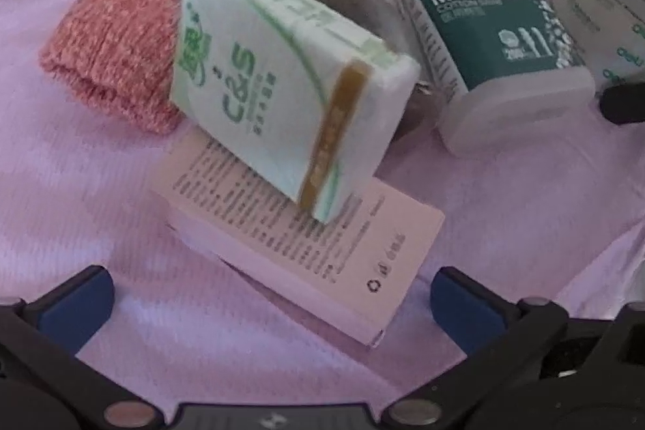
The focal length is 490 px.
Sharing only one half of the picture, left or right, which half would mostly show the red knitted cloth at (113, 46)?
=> left
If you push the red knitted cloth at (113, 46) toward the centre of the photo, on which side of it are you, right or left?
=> left
